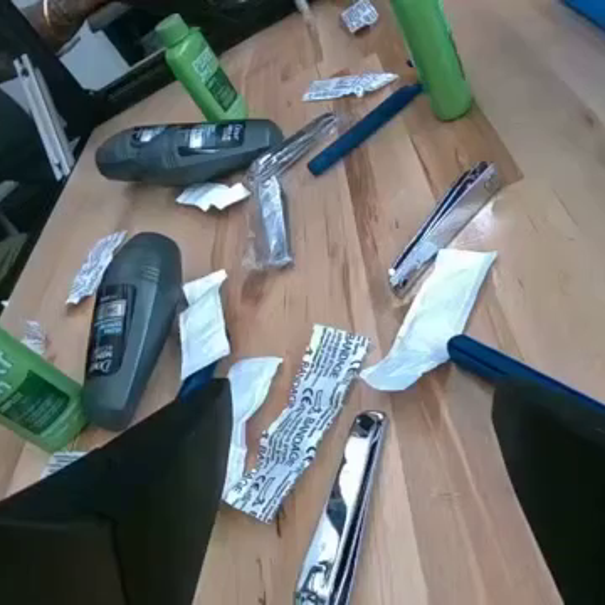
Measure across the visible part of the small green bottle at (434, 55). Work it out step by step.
True span ≈ 2.2 cm
Edges: (414, 63), (454, 48)
Span in the image = √((454 - 414)² + (63 - 48)²) = 43 px
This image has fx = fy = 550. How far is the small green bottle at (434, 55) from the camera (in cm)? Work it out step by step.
Depth = focal length · true span / span in the image = 550 · 2.2 / 43 = 28.1 cm
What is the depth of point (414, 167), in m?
0.311
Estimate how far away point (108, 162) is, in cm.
46.3
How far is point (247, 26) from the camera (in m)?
0.622
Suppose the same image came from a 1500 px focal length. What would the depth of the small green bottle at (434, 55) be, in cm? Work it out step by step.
Depth = focal length · true span / span in the image = 1500 · 2.2 / 43 = 76.7 cm
